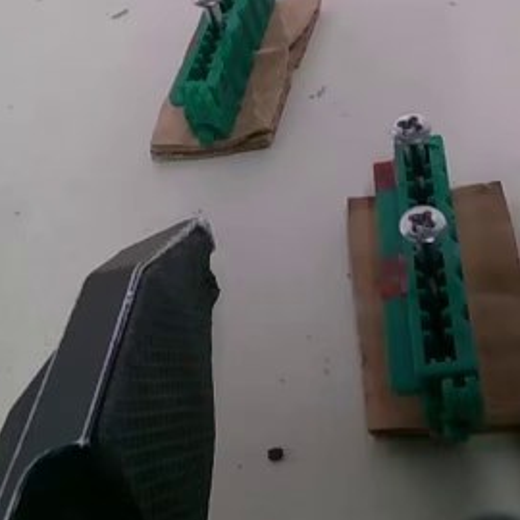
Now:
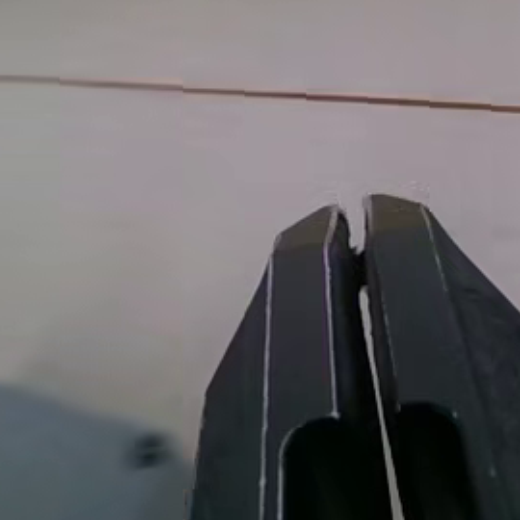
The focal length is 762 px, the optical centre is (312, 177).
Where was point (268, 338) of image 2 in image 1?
on the gripper
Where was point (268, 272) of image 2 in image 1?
on the gripper
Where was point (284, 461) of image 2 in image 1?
on the gripper
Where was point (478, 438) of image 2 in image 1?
on the gripper
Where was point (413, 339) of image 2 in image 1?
on the gripper
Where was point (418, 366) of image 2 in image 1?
on the gripper
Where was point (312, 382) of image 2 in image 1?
on the gripper
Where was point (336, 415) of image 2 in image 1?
on the gripper
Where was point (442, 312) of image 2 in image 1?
on the gripper
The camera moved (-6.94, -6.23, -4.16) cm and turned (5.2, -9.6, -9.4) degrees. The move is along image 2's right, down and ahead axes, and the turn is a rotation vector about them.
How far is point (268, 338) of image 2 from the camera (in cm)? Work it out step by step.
In image 1: it moves with the camera, so can't triangulate
Depth: about 7.3 cm
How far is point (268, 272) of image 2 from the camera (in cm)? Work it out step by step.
In image 1: it moves with the camera, so can't triangulate
Depth: about 8.2 cm
